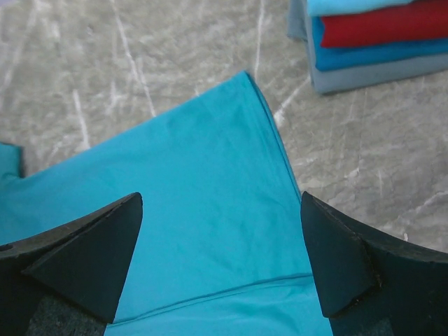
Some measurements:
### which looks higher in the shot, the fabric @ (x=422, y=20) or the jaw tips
The fabric @ (x=422, y=20)

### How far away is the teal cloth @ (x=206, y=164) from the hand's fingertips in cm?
About 19.2 cm

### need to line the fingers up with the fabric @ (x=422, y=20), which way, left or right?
Right

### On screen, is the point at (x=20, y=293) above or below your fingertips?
Below

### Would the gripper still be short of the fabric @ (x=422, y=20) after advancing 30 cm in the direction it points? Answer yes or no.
No

